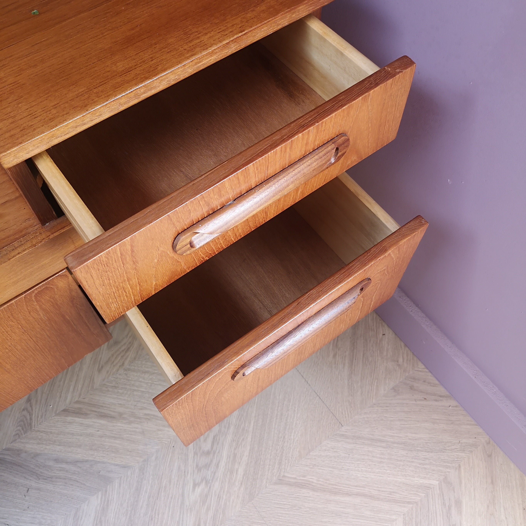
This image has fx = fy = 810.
Give me the depth of the carved wooden drawer handle @ (260, 195). Report lengths in mm.
857 millimeters
what length is the carved wooden drawer handle @ (260, 195)
Report lengths in mm.
217 millimeters
